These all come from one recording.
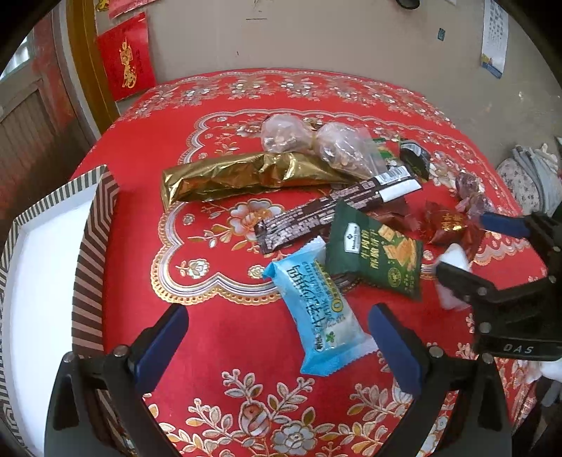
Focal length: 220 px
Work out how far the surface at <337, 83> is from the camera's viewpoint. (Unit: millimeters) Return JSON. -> {"value_mm": 388}
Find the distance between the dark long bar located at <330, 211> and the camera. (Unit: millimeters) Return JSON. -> {"value_mm": 151}
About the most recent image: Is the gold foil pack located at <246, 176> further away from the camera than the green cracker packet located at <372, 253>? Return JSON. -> {"value": true}
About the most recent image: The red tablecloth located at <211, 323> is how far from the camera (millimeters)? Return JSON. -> {"value_mm": 130}
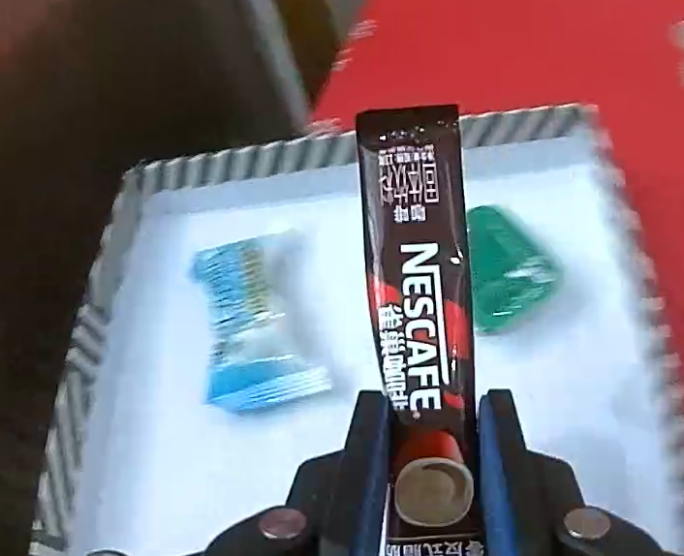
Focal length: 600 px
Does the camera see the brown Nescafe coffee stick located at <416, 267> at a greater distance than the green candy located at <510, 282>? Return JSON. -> {"value": false}
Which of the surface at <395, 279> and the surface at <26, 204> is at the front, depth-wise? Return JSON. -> {"value": "surface at <395, 279>"}
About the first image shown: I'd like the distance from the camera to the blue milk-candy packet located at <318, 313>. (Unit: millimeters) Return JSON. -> {"value_mm": 112}
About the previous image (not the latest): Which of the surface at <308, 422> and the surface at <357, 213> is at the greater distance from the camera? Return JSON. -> {"value": "surface at <357, 213>"}
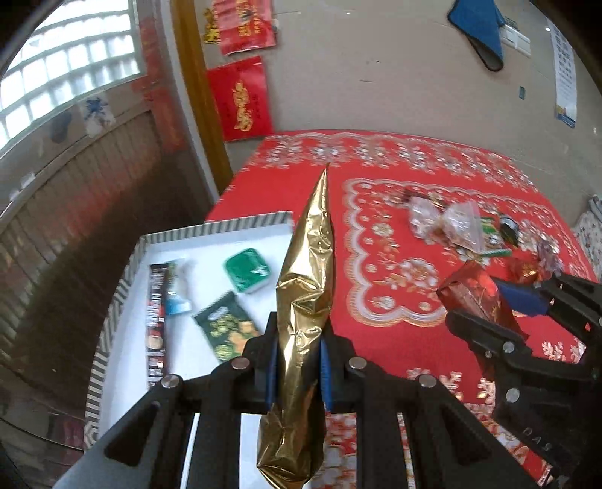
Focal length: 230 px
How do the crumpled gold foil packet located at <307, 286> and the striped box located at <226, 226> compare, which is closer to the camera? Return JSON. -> {"value": "crumpled gold foil packet"}
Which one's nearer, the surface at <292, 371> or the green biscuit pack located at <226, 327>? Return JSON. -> {"value": "surface at <292, 371>"}
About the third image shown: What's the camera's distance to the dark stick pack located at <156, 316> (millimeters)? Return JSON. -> {"value_mm": 206}
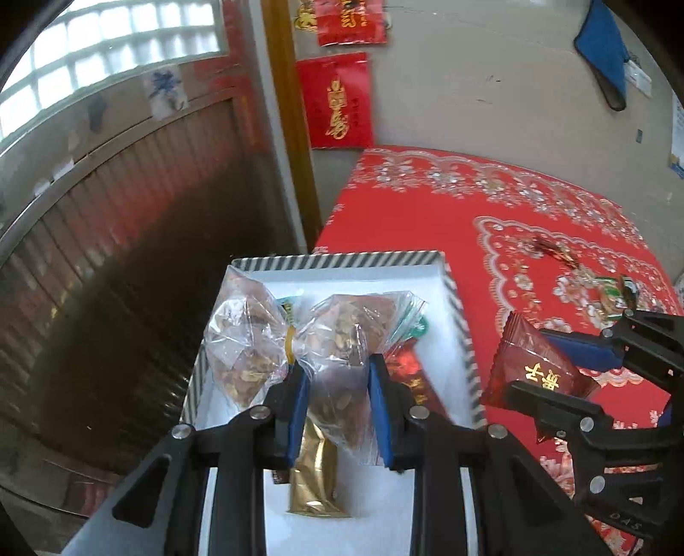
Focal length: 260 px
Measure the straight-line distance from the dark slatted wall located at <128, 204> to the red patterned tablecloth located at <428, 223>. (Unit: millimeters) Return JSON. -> {"value_mm": 411}
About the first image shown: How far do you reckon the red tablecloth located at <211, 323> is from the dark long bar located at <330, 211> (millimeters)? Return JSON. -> {"value_mm": 113}
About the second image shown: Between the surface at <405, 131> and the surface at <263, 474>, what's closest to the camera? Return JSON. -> {"value": "surface at <405, 131>"}
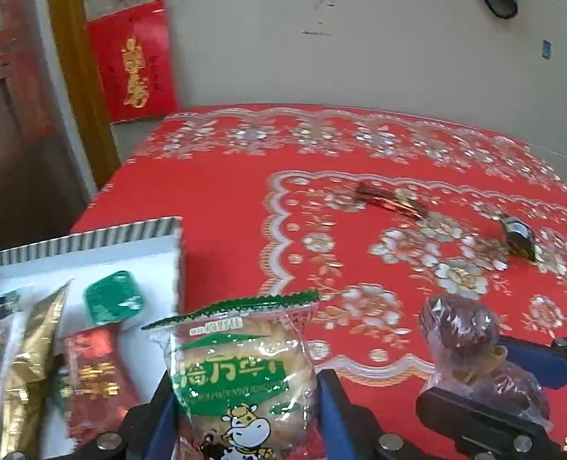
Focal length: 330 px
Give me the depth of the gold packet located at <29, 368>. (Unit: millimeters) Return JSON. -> {"value_mm": 150}
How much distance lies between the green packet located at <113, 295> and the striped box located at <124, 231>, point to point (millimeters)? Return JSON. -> {"value_mm": 63}
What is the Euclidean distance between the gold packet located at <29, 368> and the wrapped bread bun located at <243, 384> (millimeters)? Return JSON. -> {"value_mm": 162}
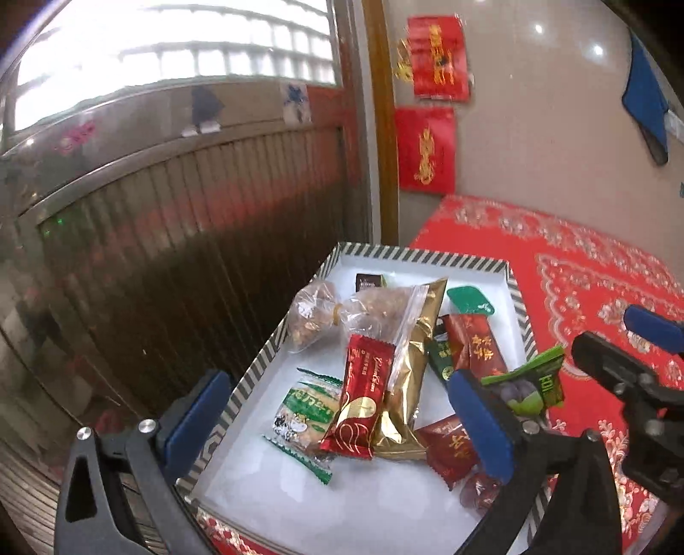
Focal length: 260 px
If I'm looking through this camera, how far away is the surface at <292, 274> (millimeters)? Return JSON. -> {"value_mm": 512}
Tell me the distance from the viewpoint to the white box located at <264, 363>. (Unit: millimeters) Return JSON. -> {"value_mm": 206}
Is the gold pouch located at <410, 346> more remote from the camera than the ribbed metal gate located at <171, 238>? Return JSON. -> {"value": false}
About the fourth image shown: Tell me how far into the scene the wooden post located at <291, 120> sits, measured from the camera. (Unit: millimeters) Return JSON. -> {"value_mm": 530}
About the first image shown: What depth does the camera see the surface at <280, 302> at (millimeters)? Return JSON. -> {"value_mm": 139}
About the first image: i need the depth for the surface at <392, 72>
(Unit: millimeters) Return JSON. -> {"value_mm": 432}
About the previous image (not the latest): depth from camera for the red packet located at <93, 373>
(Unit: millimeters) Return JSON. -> {"value_mm": 157}
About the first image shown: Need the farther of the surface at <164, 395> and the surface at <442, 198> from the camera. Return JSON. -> {"value": "surface at <442, 198>"}
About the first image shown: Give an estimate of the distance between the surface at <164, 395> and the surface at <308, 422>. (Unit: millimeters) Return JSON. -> {"value_mm": 94}
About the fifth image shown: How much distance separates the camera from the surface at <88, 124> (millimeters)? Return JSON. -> {"value_mm": 597}
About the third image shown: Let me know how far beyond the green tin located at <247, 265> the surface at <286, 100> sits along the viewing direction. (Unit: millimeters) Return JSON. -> {"value_mm": 301}
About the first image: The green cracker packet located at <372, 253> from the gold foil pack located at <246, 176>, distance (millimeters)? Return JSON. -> {"value_mm": 112}
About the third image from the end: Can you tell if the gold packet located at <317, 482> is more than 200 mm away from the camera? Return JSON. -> {"value": false}
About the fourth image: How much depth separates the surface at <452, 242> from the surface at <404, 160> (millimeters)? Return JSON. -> {"value_mm": 187}
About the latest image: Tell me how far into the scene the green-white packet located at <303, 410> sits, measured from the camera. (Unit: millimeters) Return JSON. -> {"value_mm": 169}
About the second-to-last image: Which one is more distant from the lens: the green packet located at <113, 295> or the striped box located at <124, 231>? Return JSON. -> {"value": "striped box"}
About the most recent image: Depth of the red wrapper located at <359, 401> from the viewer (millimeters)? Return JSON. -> {"value_mm": 161}
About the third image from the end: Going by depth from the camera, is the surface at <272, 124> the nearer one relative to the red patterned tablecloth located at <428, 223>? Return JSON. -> {"value": false}
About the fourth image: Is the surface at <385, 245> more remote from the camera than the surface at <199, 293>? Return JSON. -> {"value": false}
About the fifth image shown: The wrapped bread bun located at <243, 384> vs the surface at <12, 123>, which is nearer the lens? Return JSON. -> {"value": "wrapped bread bun located at <243, 384>"}
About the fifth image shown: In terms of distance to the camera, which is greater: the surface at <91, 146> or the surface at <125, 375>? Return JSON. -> {"value": "surface at <91, 146>"}
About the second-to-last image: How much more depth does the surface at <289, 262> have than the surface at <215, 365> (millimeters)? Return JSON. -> {"value_mm": 185}
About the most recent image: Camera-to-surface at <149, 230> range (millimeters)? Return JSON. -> {"value_mm": 246}
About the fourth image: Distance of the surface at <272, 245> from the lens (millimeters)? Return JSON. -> {"value_mm": 664}
